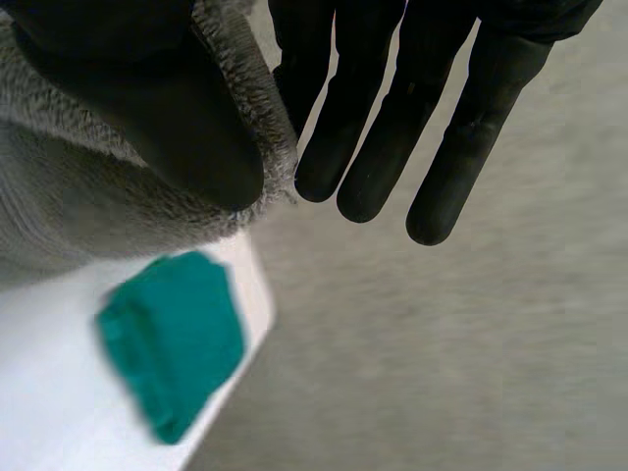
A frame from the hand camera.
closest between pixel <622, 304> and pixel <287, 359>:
pixel <622, 304>
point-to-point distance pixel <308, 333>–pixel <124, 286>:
50 cm
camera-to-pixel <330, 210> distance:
74 cm
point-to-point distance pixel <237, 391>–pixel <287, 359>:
17 cm
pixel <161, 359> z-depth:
40 cm
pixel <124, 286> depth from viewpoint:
40 cm
